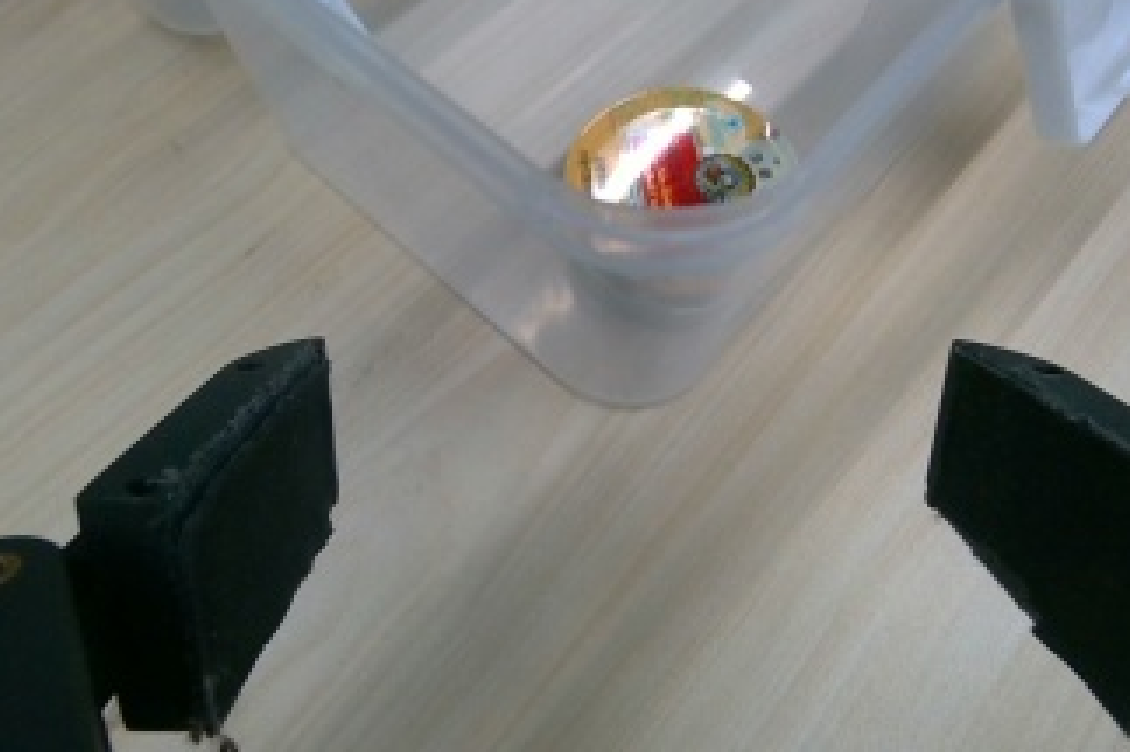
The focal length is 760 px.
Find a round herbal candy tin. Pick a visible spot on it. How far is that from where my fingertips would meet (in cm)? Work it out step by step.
Where the fingertips would meet: pixel (631, 383), depth ≈ 11.4 cm
Round herbal candy tin: pixel (676, 148), depth ≈ 22.3 cm
Ahead = object depth − fingertip depth = 22.3 − 11.4 = 10.9 cm
Right of the fingertips ≈ 2.3 cm
Down from the fingertips ≈ -6.1 cm
Total distance = √(ahead² + right² + down²) = √(10.9² + 2.3² + (-6.1)²) = 12.7 cm
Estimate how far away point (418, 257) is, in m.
0.239
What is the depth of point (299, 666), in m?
0.191
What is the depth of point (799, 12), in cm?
28.1
